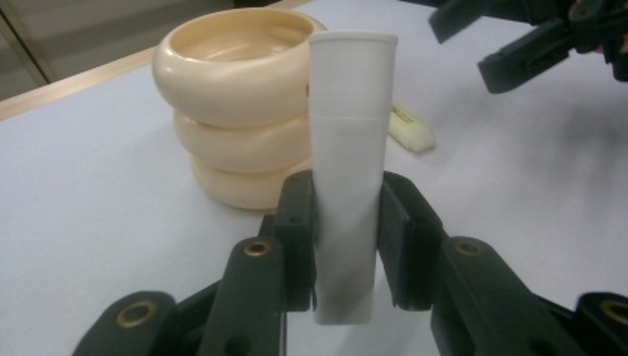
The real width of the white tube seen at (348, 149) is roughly 0.019 m.
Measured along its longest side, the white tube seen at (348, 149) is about 0.081 m.
